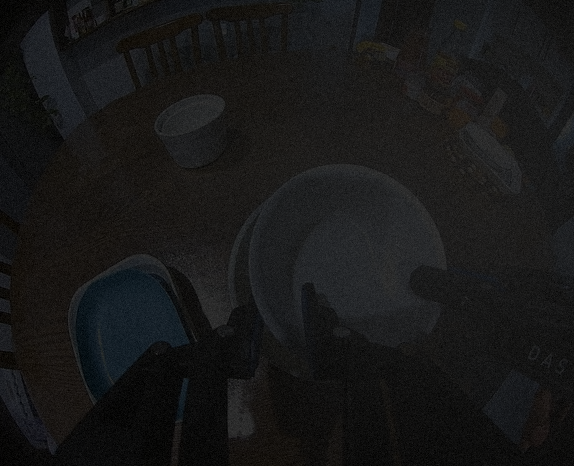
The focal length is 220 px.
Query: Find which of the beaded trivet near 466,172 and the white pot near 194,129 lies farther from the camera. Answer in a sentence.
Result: The beaded trivet is further.
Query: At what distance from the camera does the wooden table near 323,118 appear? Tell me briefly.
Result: Approximately 30cm.
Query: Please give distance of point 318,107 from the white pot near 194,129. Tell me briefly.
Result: Close to 21cm.
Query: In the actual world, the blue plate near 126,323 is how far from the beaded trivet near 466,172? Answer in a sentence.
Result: I get 49cm.
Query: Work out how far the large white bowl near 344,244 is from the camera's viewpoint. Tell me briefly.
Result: 15cm or so.
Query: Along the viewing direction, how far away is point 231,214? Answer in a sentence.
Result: The camera is 22cm from point 231,214.
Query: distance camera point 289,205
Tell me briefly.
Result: 13cm, roughly.
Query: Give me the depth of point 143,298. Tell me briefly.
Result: Roughly 15cm from the viewpoint.
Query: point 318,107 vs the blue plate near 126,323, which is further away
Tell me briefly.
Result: Looks like point 318,107.
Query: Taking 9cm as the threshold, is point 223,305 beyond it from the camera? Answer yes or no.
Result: Yes.
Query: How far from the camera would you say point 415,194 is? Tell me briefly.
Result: Close to 24cm.
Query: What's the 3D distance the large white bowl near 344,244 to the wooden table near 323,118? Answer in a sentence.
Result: They're about 23cm apart.
